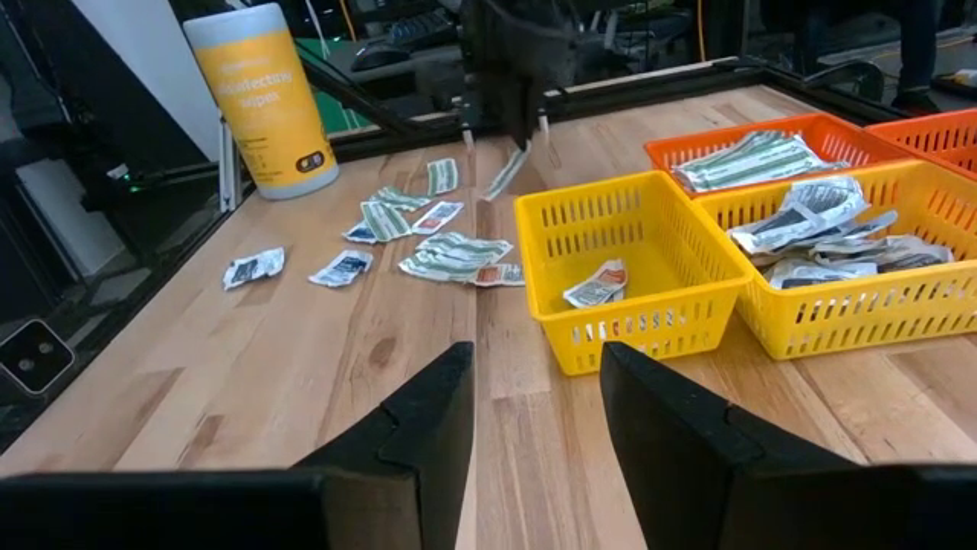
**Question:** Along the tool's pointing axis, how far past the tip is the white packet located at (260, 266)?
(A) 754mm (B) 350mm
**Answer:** (B) 350mm

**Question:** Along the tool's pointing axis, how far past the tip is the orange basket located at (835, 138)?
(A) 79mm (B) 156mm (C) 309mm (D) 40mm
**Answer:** (C) 309mm

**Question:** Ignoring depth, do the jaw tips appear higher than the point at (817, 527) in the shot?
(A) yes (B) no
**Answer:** (A) yes

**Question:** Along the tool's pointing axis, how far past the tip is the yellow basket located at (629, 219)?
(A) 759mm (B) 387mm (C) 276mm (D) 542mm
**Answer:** (C) 276mm

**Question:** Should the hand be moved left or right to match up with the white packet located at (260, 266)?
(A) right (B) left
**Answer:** (B) left

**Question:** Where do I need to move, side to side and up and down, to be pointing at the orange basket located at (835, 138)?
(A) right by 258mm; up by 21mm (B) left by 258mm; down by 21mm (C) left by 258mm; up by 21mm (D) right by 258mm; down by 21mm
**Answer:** (A) right by 258mm; up by 21mm

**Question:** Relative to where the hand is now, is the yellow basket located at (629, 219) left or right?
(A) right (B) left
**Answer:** (A) right

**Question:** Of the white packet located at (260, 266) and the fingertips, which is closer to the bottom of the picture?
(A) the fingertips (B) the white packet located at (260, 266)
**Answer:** (A) the fingertips

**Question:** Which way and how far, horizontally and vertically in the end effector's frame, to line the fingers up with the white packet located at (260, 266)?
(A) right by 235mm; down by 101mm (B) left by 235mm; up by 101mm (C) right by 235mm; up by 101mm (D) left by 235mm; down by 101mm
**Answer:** (D) left by 235mm; down by 101mm

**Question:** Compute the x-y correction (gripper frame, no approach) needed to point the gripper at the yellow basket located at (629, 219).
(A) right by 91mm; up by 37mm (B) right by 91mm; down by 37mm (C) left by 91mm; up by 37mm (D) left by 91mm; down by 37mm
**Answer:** (B) right by 91mm; down by 37mm

